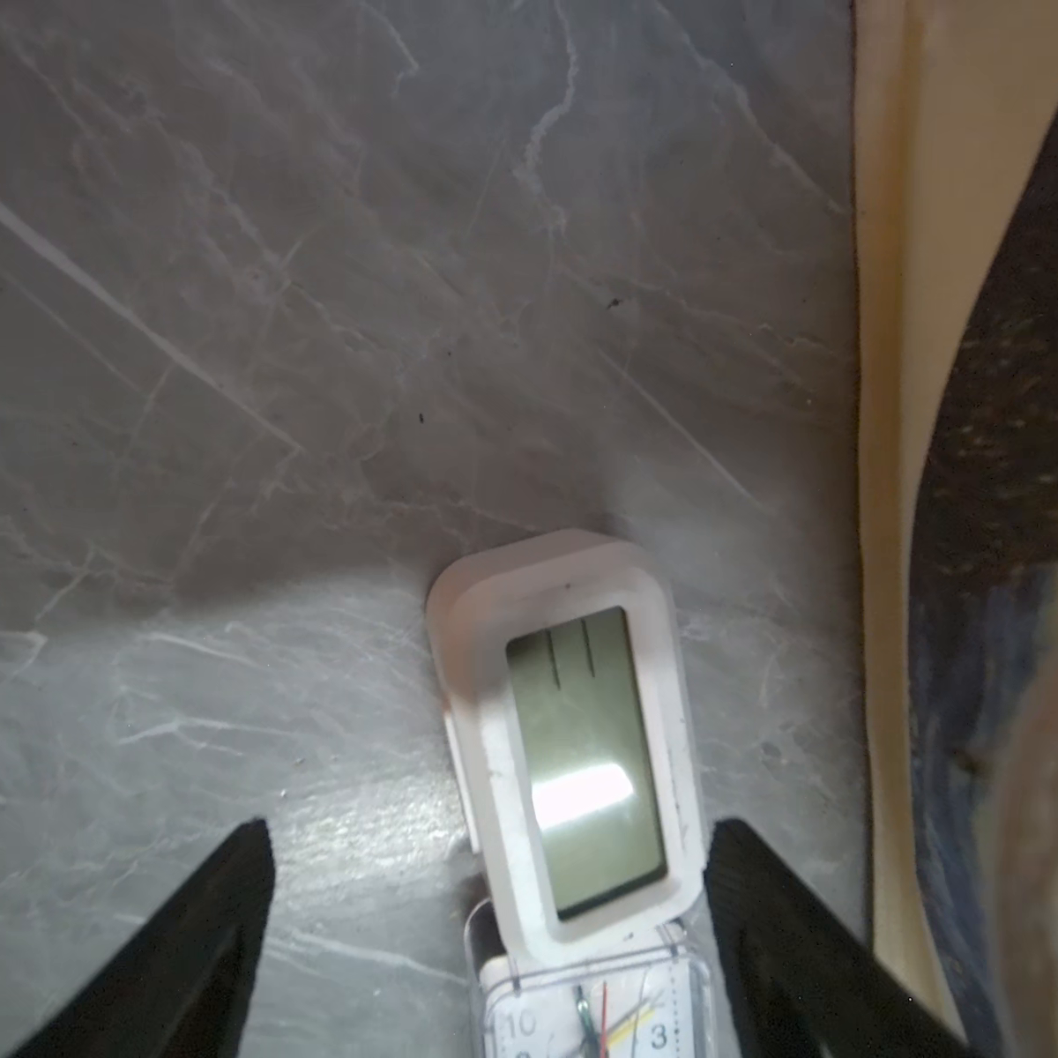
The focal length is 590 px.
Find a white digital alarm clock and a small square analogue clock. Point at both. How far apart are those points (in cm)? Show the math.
White digital alarm clock: at (584, 750), depth ≈ 13.1 cm
Small square analogue clock: at (592, 1017), depth ≈ 14.7 cm
Gap in the image plane ≈ 6.8 cm
Depth gap = 14.7 − 13.1 = 1.6 cm
Distance = √(gap in the image plane² + depth gap²) = √(6.8² + 1.6²) = 7.0 cm
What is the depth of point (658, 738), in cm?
13.4
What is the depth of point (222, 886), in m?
0.078
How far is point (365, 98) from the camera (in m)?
0.135
